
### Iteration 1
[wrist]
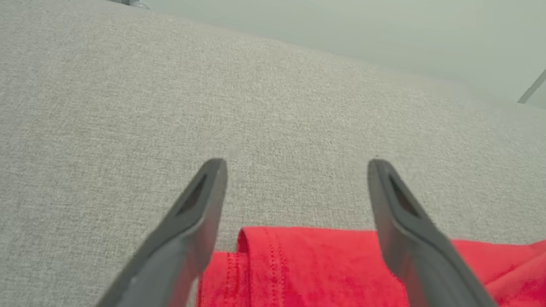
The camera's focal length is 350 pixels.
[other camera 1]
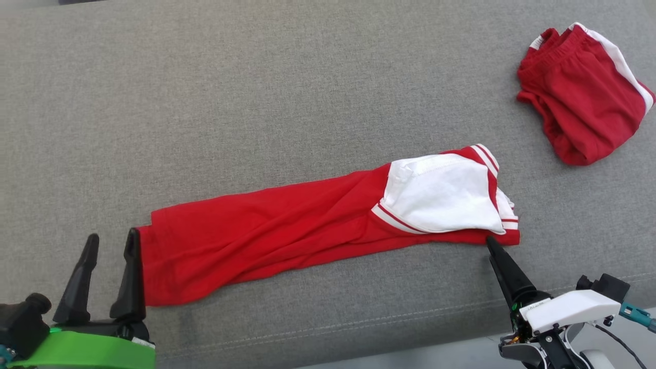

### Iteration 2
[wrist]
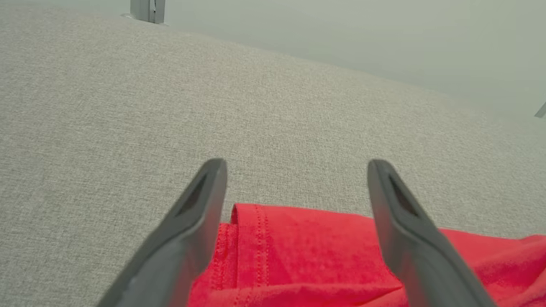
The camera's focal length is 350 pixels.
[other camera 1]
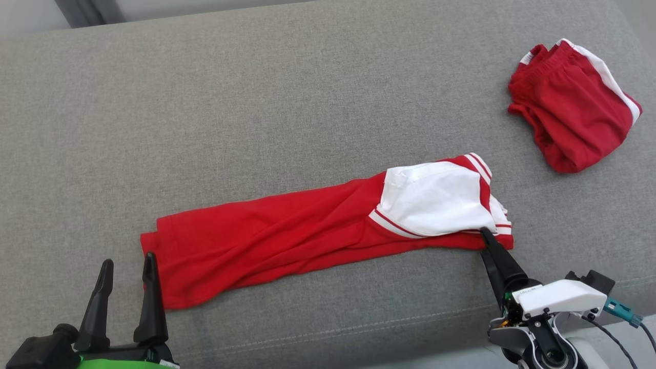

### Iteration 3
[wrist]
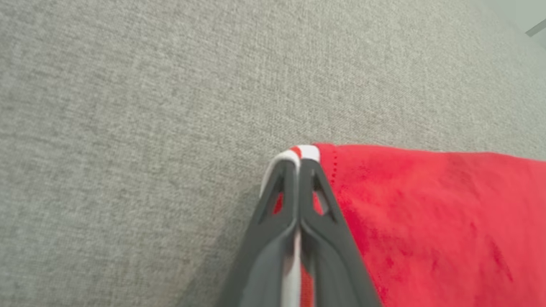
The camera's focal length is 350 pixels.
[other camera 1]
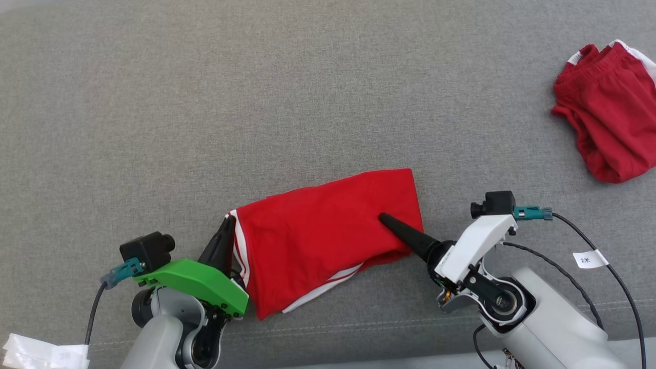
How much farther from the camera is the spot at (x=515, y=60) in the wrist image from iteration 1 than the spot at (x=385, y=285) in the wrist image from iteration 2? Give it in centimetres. 58.0
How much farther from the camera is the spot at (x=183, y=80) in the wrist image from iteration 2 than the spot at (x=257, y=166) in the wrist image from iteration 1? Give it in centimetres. 8.6
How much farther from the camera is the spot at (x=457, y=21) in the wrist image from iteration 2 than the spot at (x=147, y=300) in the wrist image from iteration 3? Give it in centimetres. 60.3
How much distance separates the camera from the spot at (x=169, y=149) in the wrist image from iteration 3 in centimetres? 10.9
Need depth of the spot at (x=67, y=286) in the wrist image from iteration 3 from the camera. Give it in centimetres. 8.8
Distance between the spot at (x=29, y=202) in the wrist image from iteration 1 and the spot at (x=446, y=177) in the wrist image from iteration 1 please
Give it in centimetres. 29.6
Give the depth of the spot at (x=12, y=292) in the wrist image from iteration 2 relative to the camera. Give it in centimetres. 17.0
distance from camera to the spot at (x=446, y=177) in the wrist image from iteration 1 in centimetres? 29.1
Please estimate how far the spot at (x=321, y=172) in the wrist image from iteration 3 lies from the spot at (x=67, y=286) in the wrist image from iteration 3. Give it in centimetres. 7.0
